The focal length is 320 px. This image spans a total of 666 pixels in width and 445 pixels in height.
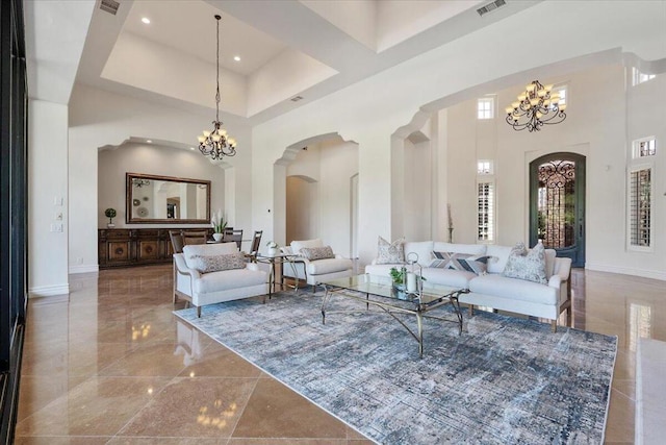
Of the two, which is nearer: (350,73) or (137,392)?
(137,392)

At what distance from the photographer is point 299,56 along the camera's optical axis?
7.15m

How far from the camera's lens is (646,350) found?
2891 millimetres

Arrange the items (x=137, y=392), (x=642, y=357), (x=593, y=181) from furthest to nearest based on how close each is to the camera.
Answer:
1. (x=593, y=181)
2. (x=642, y=357)
3. (x=137, y=392)

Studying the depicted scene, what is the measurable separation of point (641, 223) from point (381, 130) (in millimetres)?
5825

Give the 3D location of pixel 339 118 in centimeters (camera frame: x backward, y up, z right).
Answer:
(-713, 231, 15)

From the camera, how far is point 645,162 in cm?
660

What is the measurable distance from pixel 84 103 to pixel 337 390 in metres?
7.95

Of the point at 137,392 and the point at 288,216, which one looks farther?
the point at 288,216

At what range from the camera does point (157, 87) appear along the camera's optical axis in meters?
7.27

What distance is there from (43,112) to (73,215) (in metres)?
2.85

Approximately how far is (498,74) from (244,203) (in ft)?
23.7

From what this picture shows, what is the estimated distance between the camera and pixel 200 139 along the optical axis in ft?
22.6

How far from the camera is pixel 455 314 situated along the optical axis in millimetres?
3998

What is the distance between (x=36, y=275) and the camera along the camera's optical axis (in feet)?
15.7

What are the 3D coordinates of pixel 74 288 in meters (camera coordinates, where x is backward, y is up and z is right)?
(-5.43, -1.11, -4.36)

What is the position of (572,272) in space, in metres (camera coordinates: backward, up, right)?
(-7.18, -1.12, 5.36)

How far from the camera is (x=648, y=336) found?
327 centimetres

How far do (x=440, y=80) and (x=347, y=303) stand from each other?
3927 millimetres

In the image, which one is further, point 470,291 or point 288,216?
point 288,216

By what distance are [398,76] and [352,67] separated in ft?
2.85

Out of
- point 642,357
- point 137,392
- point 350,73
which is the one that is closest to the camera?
point 137,392

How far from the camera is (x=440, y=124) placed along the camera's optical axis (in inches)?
334
